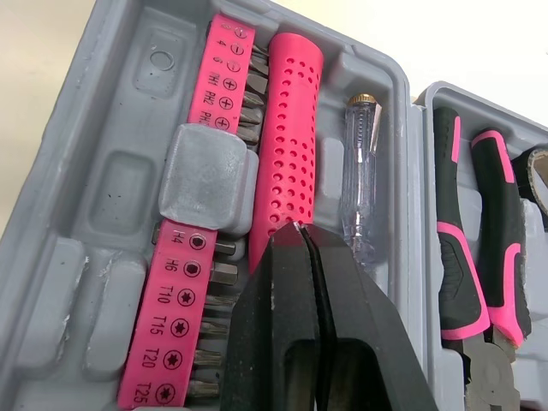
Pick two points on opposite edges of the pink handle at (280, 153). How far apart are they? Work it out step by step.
Real size ≈ 1.9 cm
Opposite edges: (259, 152), (314, 157)
Apparent size = √((314 - 259)² + (157 - 152)²) = 55 px
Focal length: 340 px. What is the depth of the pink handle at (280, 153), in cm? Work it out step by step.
Distance = focal length · real size / apparent size = 340 · 1.9 / 55 = 11.7 cm
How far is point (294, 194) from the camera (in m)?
0.108
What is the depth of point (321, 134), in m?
0.129
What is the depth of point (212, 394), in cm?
9.1
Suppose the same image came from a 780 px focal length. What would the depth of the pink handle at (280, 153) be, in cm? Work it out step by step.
Distance = focal length · real size / apparent size = 780 · 1.9 / 55 = 26.9 cm
